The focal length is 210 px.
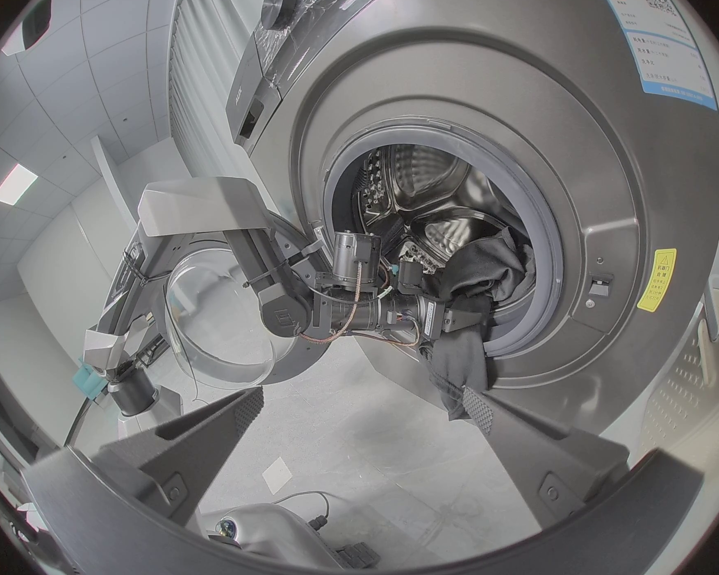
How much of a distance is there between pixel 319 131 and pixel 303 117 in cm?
2.8

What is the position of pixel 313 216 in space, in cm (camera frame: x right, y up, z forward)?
(-7.8, 12.1, 35.0)

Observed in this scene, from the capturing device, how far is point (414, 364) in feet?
1.447

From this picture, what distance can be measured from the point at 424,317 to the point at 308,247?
9.15 inches

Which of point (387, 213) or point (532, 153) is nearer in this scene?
point (532, 153)

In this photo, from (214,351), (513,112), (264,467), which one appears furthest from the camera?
(264,467)

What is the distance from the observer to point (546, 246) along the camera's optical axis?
130 millimetres

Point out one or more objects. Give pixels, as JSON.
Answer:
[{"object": "garment", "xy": [483, 268]}]

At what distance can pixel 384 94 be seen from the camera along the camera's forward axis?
5.48 inches

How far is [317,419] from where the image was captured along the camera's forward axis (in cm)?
63.7

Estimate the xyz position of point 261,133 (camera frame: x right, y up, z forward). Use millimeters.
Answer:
(-154, 242, 271)

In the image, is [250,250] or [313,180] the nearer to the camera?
[250,250]

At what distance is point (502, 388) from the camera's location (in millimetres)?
266

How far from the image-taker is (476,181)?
1.194ft

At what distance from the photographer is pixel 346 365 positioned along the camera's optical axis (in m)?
0.793

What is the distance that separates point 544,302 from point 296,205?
14.69 inches

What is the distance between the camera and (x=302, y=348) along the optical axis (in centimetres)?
45.5

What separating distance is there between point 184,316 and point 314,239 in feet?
1.076
